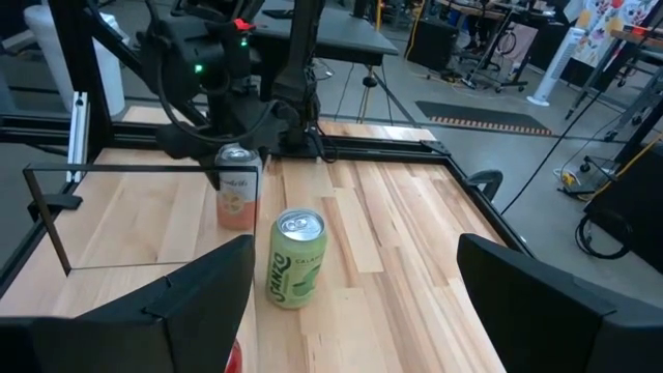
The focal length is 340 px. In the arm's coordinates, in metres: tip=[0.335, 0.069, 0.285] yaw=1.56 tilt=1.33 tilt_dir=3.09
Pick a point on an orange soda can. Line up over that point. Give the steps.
Orange soda can: at (238, 197)
Going straight down, the gripper lands: below the image
Offset right in the image ≈ -0.104 m
Offset up in the image ≈ 0.296 m
Image right, in the arm's axes = (cos(yaw), sin(yaw)) = (cos(1.56), sin(1.56)) = (0.011, 1.000)
Image up, in the arm's axes = (-sin(yaw), cos(yaw)) = (-1.000, 0.011)
Move = offset right * image right + offset up * image up = -0.104 * (0.011, 1.000) + 0.296 * (-1.000, 0.011) = (-0.297, -0.101) m
New position = tip + move = (0.335, 0.069) + (-0.297, -0.101) = (0.038, -0.032) m
Length of the move = sqrt((-0.297)^2 + (-0.101)^2) = 0.314 m
Lined up already (within 0.02 m)? 0.314 >= 0.02, so no
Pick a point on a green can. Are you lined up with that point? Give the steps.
Green can: at (297, 245)
Going straight down, the gripper lands: below the image
Offset right in the image ≈ -0.016 m
Offset up in the image ≈ 0.183 m
Image right, in the arm's axes = (cos(yaw), sin(yaw)) = (cos(1.56), sin(1.56)) = (0.011, 1.000)
Image up, in the arm's axes = (-sin(yaw), cos(yaw)) = (-1.000, 0.011)
Move = offset right * image right + offset up * image up = -0.016 * (0.011, 1.000) + 0.183 * (-1.000, 0.011) = (-0.183, -0.014) m
New position = tip + move = (0.335, 0.069) + (-0.183, -0.014) = (0.152, 0.055) m
Length of the move = sqrt((-0.183)^2 + (-0.014)^2) = 0.184 m
Lined up (within 0.02 m)? 0.184 >= 0.02, so no
